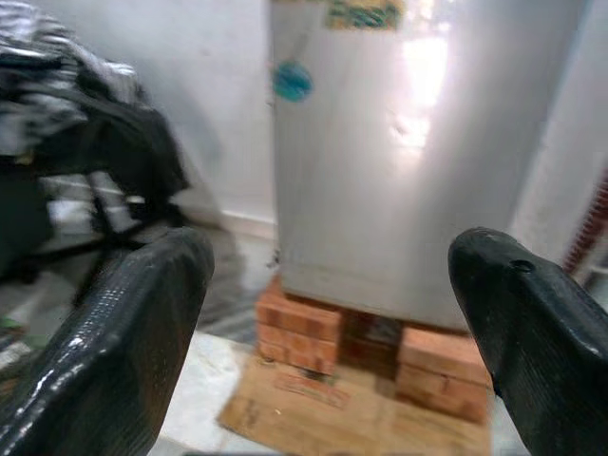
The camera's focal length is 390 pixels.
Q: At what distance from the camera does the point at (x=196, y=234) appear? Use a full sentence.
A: Measured from the camera, the point at (x=196, y=234) is 9.8 cm away.
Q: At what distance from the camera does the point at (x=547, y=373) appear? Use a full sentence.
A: Measured from the camera, the point at (x=547, y=373) is 6.4 cm away.
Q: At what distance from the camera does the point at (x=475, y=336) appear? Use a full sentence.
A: Measured from the camera, the point at (x=475, y=336) is 9.1 cm away.
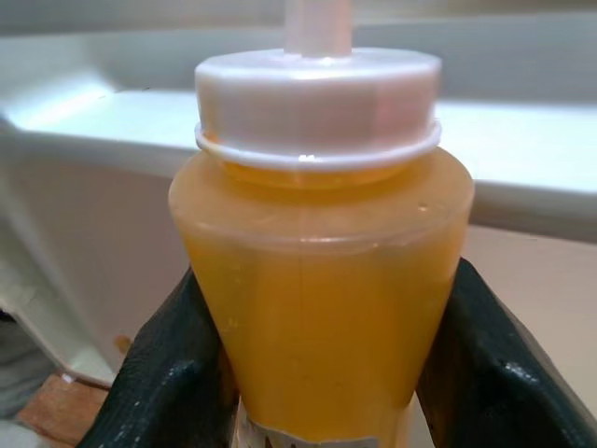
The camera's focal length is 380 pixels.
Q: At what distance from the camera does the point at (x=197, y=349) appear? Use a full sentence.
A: Measured from the camera, the point at (x=197, y=349) is 5.7 cm away.
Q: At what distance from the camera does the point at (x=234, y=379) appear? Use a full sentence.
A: Measured from the camera, the point at (x=234, y=379) is 6.7 cm away.
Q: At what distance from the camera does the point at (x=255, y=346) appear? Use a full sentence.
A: Measured from the camera, the point at (x=255, y=346) is 6.1 cm away.
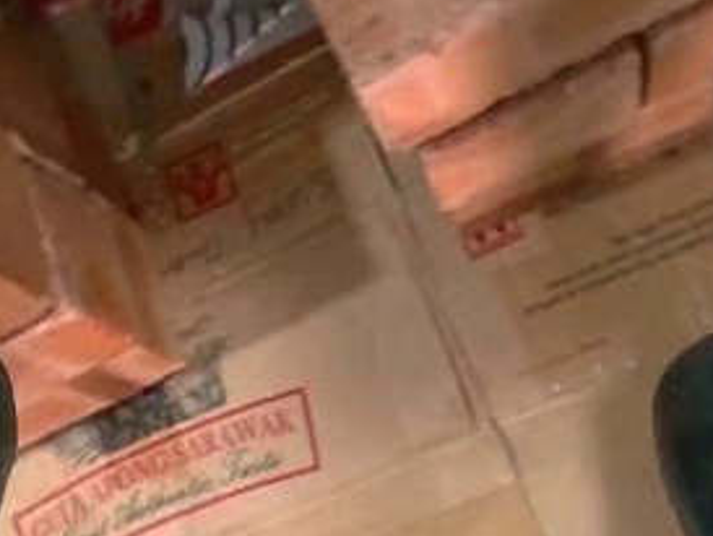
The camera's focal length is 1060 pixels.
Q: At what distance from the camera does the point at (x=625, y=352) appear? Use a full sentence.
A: Measured from the camera, the point at (x=625, y=352) is 48.6 cm away.
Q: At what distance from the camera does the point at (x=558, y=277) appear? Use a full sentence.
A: Measured from the camera, the point at (x=558, y=277) is 50.3 cm away.
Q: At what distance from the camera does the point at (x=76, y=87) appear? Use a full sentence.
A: Measured from the camera, the point at (x=76, y=87) is 59.3 cm away.
